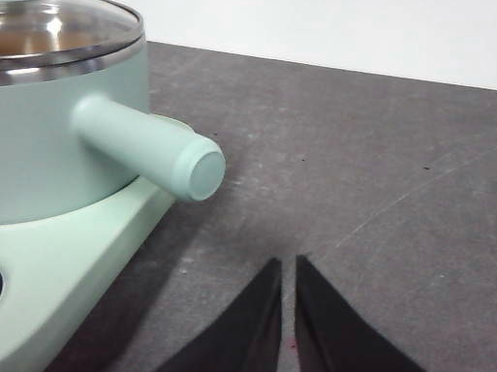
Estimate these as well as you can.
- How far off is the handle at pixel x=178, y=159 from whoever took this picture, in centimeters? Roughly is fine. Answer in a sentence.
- Seen from the camera, the handle at pixel x=178, y=159 lies at a depth of 19cm.
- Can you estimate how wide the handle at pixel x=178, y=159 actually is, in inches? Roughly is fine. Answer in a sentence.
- In reality, the handle at pixel x=178, y=159 is 1in wide.
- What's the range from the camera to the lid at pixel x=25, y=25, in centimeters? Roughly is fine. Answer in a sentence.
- Measured from the camera, the lid at pixel x=25, y=25 is 25cm away.
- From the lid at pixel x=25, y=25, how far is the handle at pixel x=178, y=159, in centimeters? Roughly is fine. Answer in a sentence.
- Between the lid at pixel x=25, y=25 and the handle at pixel x=178, y=159, the distance is 14cm.
